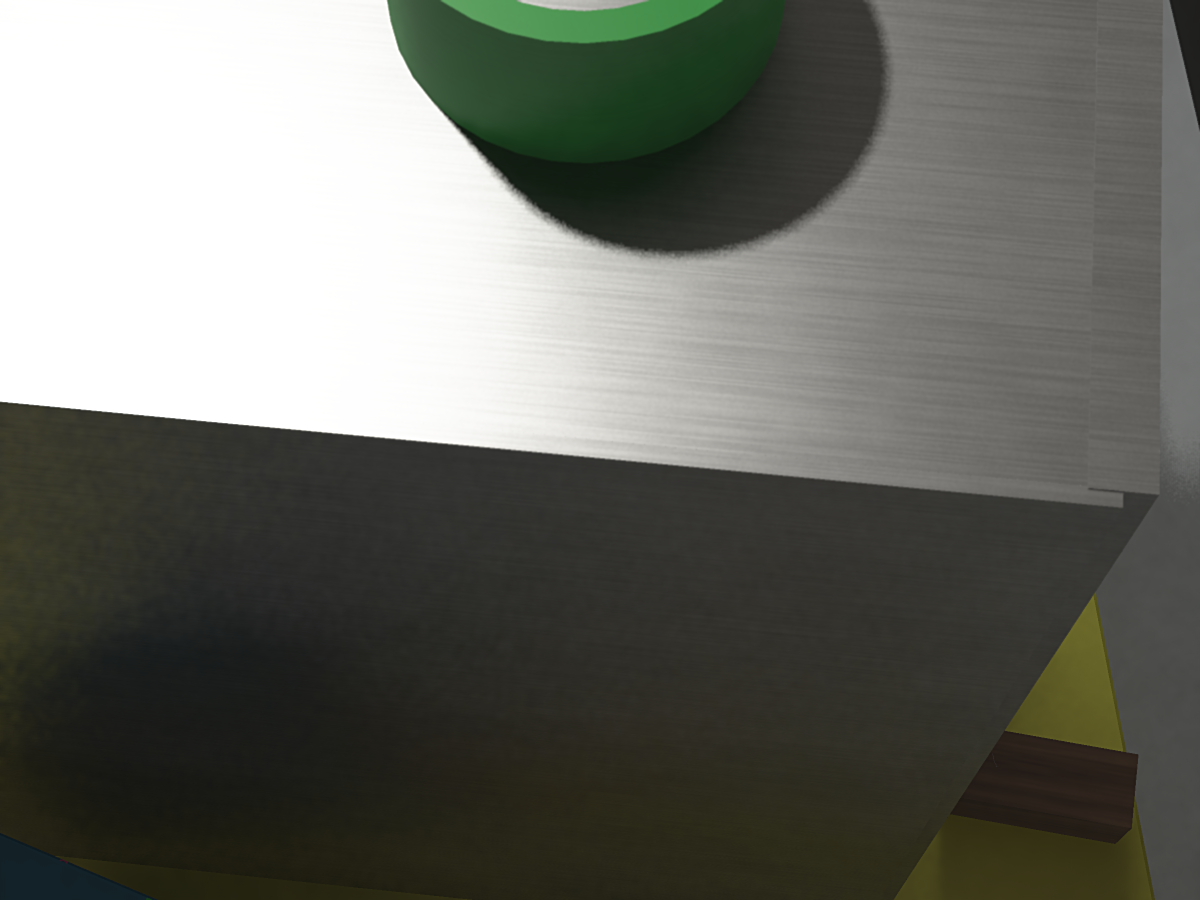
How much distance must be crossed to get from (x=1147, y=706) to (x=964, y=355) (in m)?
1.298

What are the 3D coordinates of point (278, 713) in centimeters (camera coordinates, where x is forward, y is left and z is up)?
(67.6, 10.2, -8.4)

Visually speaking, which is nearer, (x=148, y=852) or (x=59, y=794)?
(x=59, y=794)

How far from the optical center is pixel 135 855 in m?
0.936

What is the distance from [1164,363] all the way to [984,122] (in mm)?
1376

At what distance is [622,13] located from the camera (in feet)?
1.416

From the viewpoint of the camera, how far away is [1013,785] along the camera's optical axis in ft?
3.063

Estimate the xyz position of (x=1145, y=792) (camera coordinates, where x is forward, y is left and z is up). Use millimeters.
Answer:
(1658, -424, -266)

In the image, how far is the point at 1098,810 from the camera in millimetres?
929

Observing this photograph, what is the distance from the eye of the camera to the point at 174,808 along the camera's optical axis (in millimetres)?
832

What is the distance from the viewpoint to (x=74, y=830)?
35.30 inches

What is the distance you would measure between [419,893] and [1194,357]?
3.497 ft

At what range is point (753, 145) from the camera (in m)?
0.475

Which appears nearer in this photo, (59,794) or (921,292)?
(921,292)

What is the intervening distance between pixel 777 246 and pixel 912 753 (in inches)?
8.95

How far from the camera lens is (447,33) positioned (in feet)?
1.455
